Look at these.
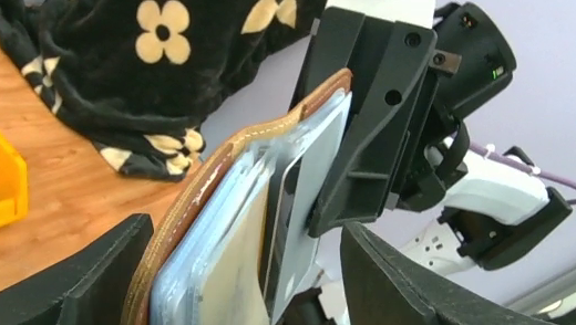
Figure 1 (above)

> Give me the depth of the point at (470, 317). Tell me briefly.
About 73 mm.
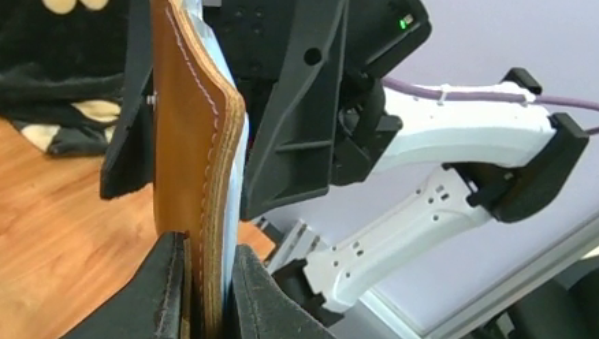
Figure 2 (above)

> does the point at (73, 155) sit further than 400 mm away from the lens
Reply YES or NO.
YES
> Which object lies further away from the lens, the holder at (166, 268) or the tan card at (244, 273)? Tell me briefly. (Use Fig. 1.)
The tan card is farther.
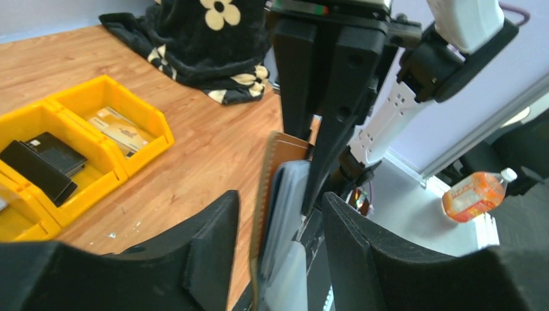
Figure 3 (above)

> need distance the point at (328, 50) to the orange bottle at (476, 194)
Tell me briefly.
I'd say 815 mm.
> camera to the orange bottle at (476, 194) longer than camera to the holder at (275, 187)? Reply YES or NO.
YES
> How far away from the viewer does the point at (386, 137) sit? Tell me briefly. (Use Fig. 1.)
The depth is 235 mm.
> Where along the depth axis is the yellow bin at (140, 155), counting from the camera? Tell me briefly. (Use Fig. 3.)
Its depth is about 502 mm.
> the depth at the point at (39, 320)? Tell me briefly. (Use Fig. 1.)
Its depth is about 64 mm.
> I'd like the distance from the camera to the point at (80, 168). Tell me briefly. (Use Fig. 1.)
About 692 mm.
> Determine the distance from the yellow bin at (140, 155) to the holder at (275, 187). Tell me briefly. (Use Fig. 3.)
Roughly 432 mm in a straight line.
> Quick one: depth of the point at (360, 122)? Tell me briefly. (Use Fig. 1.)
Roughly 215 mm.
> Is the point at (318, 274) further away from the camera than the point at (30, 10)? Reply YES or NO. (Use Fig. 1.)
YES
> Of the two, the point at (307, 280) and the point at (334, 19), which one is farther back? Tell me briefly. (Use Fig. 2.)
The point at (307, 280) is the more distant one.
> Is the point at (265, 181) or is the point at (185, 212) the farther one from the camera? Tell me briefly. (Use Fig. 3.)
The point at (185, 212) is further away.
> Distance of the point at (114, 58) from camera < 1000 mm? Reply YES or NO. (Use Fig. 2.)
YES
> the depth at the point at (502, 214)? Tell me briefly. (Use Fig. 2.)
Its depth is about 585 mm.
